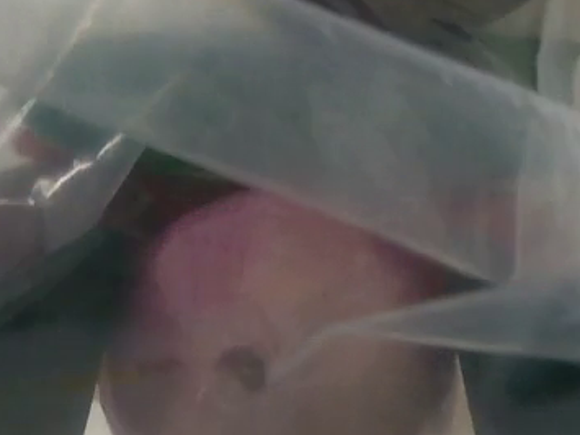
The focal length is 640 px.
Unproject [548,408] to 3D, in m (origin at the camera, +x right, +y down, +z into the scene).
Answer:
(0.038, 0.028, 0.096)

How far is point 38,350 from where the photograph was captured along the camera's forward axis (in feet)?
0.343

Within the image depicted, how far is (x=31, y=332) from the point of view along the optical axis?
0.335 ft

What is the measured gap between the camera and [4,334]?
0.093 meters

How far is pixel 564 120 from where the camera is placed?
0.173m

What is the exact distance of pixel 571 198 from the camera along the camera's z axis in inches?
6.93

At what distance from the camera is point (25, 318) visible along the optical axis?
100 millimetres

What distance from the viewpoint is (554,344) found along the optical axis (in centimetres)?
9.3

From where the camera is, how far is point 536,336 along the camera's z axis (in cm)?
10.0

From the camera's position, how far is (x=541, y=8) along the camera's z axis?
17.0 cm

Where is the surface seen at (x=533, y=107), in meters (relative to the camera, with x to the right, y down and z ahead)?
(0.068, -0.031, 0.175)

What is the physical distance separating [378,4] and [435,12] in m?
0.017

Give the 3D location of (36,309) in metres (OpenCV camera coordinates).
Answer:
(-0.040, 0.015, 0.104)
